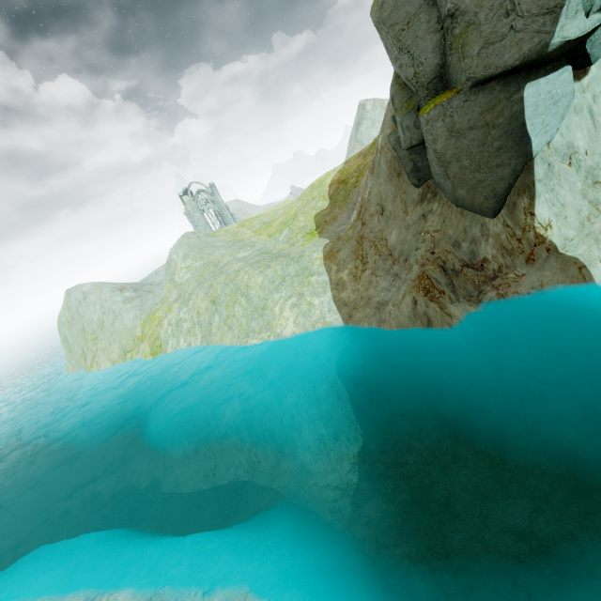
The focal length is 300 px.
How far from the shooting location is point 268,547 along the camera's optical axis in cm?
975

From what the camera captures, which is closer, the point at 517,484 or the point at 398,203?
the point at 517,484

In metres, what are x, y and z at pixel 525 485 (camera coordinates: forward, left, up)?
(11.12, -8.33, -6.83)

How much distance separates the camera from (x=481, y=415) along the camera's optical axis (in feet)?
40.5

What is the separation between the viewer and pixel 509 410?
1173cm

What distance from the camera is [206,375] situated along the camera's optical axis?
2281 centimetres

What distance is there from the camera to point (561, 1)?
9.30 meters

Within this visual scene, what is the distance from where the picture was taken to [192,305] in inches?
1041

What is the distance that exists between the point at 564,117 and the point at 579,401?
10.6 m

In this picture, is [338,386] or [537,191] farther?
[338,386]

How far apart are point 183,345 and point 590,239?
26.7 m

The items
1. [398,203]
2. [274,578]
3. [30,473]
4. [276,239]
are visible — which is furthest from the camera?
[30,473]

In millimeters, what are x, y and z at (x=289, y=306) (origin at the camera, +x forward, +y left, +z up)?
(20125, 723, -409)

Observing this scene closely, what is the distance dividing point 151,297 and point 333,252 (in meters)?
24.1

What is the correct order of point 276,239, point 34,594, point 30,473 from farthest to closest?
point 30,473 → point 276,239 → point 34,594

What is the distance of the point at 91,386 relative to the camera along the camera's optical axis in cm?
3192

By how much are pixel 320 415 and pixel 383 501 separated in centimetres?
469

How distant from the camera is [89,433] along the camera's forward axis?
28.6 meters

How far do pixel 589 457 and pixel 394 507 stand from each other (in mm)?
7218

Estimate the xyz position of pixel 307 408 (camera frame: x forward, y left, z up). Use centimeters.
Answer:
(1634, -38, -590)

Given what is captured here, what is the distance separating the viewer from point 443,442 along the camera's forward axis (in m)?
13.4

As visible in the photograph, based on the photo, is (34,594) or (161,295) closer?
(34,594)

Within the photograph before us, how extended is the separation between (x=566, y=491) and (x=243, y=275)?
827 inches
